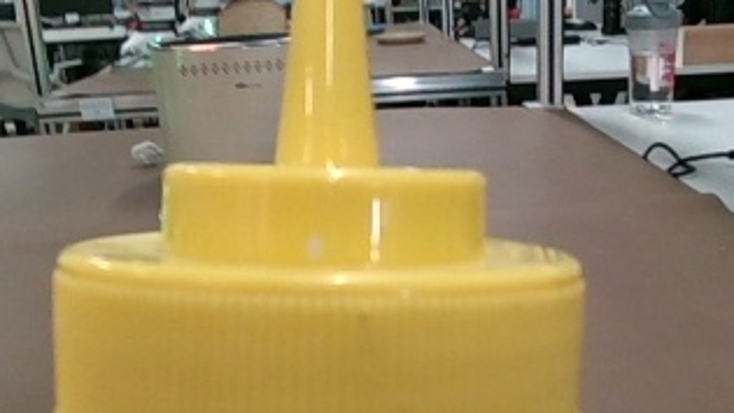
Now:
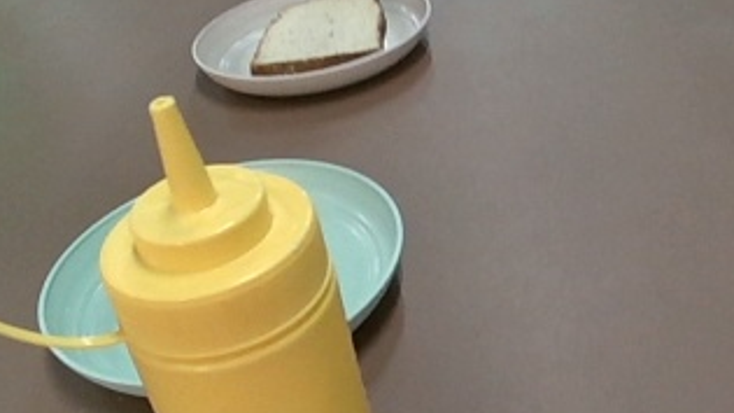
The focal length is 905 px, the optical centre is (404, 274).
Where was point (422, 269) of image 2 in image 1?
out of view
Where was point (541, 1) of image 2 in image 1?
hidden
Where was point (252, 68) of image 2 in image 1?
hidden
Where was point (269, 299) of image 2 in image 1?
out of view
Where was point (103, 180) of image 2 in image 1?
out of view
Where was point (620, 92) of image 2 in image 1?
out of view
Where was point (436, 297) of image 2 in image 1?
out of view
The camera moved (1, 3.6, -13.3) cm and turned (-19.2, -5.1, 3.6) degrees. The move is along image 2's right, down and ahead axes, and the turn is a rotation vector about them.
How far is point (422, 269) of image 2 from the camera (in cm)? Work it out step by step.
In image 1: out of view, so can't triangulate
Estimated depth ≈ 49.3 cm
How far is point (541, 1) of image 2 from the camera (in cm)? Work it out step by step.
In image 1: hidden, so can't triangulate
Estimated depth ≈ 77.8 cm
